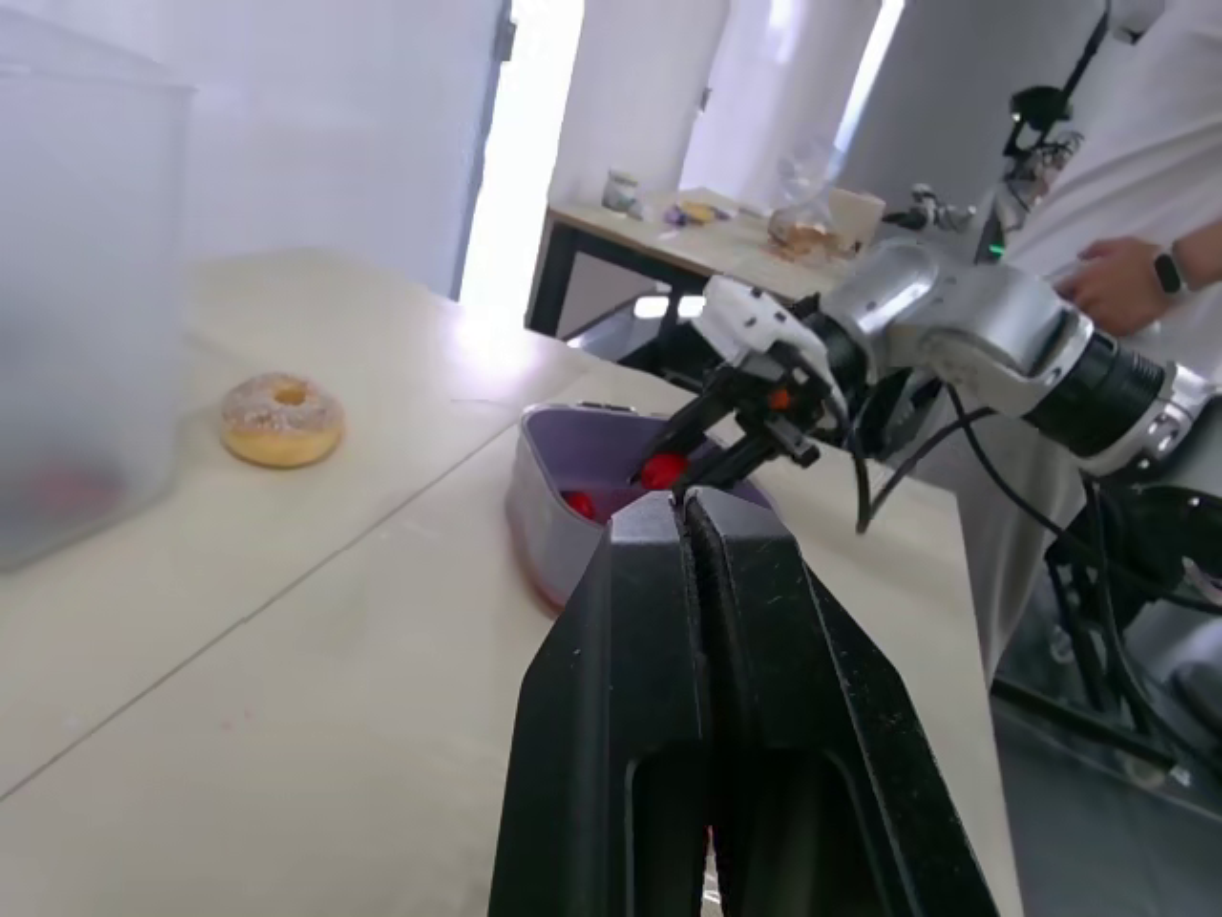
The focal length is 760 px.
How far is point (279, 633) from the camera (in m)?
0.37
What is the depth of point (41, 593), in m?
0.35
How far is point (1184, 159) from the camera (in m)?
0.86
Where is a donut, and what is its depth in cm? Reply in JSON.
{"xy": [281, 421], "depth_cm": 47.4}
